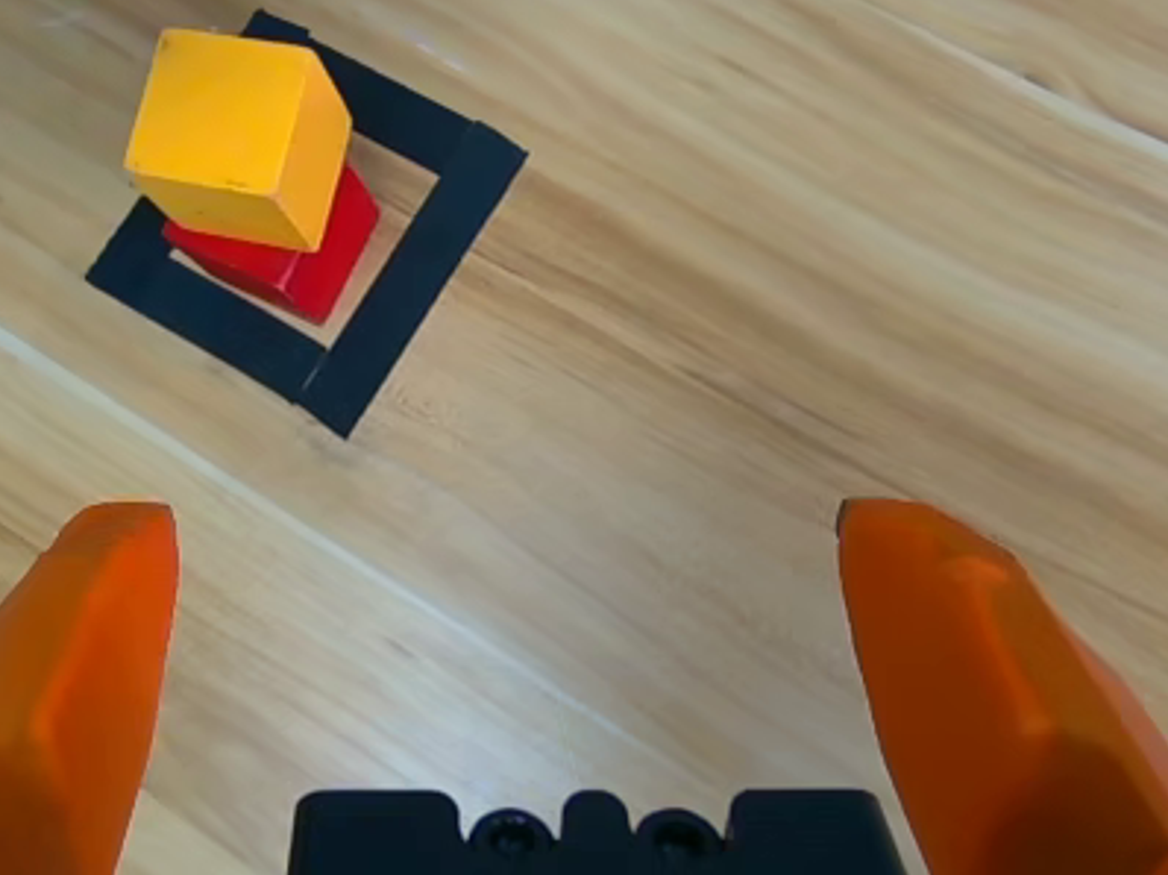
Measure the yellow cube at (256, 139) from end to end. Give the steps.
Actual size ~ 5.2 cm
Edge pixels: (140, 117), (344, 157)
Size in pixels = sqrt((344 - 140)**2 + (157 - 117)**2) = 208 px
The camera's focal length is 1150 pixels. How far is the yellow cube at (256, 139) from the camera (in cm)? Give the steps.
Distance from the camera = focal length * actual size / size in pixels = 1150 * 5.2 / 208 = 28.8 cm
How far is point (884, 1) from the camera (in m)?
0.335
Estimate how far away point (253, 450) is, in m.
0.347
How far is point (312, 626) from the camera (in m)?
0.337
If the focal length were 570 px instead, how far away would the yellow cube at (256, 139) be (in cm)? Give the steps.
Distance from the camera = focal length * actual size / size in pixels = 570 * 5.2 / 208 = 14.2 cm
